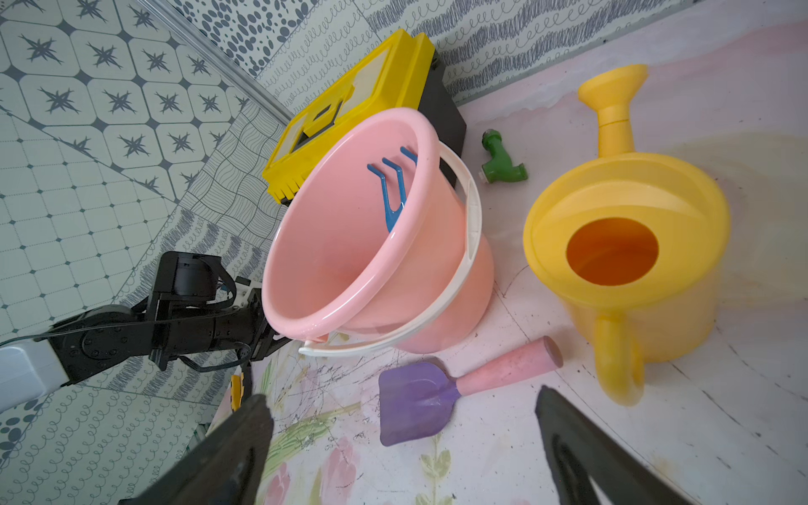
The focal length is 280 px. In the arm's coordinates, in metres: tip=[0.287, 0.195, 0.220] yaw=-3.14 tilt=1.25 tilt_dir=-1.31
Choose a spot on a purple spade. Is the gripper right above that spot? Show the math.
Purple spade: pixel (419, 395)
Spot straight below the gripper: (566, 463)
Error right in the image: about -0.131 m
Error up in the image: about 0.063 m
Image right, in the arm's axes = (cos(yaw), sin(yaw)) = (cos(-3.14), sin(-3.14)) = (-1.000, -0.002)
Image up, in the arm's axes = (-sin(yaw), cos(yaw)) = (0.002, -1.000)
Move = error right * image right + error up * image up = -0.131 * (-1.000, -0.002) + 0.063 * (0.002, -1.000) = (0.131, -0.063) m
New position = tip + move = (0.287, 0.195) + (0.131, -0.063) = (0.418, 0.132) m
Distance to move = sqrt(0.131^2 + (-0.063)^2) = 0.145 m
Lined up (within 0.02 m)? 0.145 >= 0.02, so no
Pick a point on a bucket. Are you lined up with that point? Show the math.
Bucket: pixel (397, 288)
Spot straight below the gripper: (566, 463)
Error right in the image: about -0.048 m
Error up in the image: about 0.090 m
Image right, in the arm's axes = (cos(yaw), sin(yaw)) = (cos(-3.14), sin(-3.14)) = (-1.000, -0.002)
Image up, in the arm's axes = (-sin(yaw), cos(yaw)) = (0.002, -1.000)
Move = error right * image right + error up * image up = -0.048 * (-1.000, -0.002) + 0.090 * (0.002, -1.000) = (0.048, -0.090) m
New position = tip + move = (0.287, 0.195) + (0.048, -0.090) = (0.335, 0.105) m
Distance to move = sqrt(0.048^2 + (-0.090)^2) = 0.102 m
Lined up (within 0.02 m)? 0.102 >= 0.02, so no
